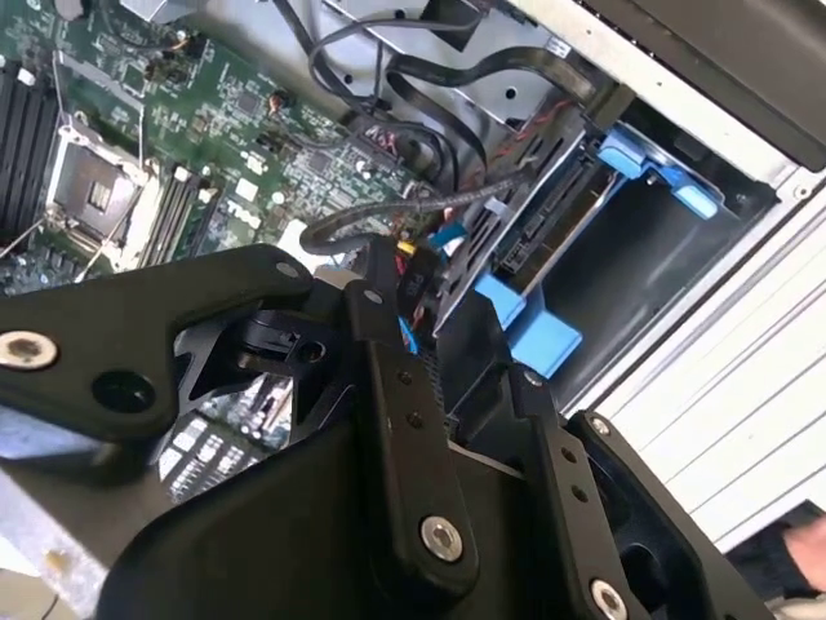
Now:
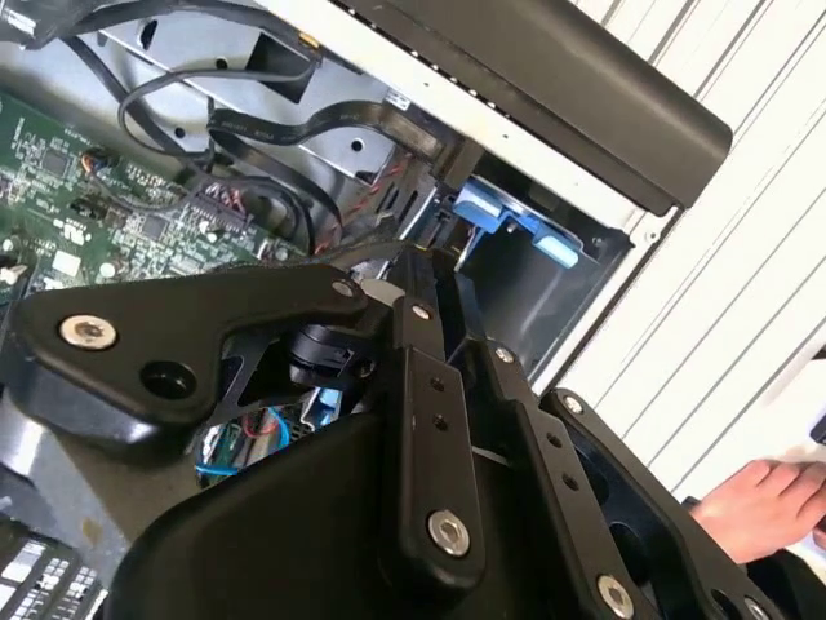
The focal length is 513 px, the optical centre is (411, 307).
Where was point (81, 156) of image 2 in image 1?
[269, 97]
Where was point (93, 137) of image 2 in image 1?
[279, 80]
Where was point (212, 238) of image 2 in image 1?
[366, 176]
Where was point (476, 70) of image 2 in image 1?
[640, 19]
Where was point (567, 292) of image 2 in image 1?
[702, 246]
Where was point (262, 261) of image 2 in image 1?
[406, 200]
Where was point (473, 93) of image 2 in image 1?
[633, 41]
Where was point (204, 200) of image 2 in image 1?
[363, 141]
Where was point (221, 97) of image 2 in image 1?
[395, 44]
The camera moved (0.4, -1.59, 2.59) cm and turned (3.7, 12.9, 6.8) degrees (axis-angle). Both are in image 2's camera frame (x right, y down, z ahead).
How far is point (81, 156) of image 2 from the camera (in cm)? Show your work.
Match in image 1: (269, 97)
Lens distortion: small
Without the rotation = (269, 97) rotated by (-3.7, -12.9, -6.8) degrees = (115, 143)
Disparity in x = 115 − 81 = 34 px
Pixels from centre = 115 − 411 = -296 px
Depth = (focal length × move right − pixels from centre × move ahead) ÷ disparity = (513 × 0.4 − (-296) × 2.59) ÷ 34 = (205.2 − (-766.64)) ÷ 34 = 971.84 ÷ 34 = 28.6 cm
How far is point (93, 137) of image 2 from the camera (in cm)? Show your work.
Match in image 1: (279, 80)
Lens distortion: small
Without the rotation = (279, 80) rotated by (-3.7, -12.9, -6.8) degrees = (125, 125)
Disparity in x = 125 − 93 = 32 px
Pixels from centre = 125 − 411 = -286 px
Depth = (focal length × move right − pixels from centre × move ahead) ÷ disparity = (513 × 0.4 − (-286) × 2.59) ÷ 32 = (205.2 − (-740.74)) ÷ 32 = 945.94 ÷ 32 = 29.6 cm
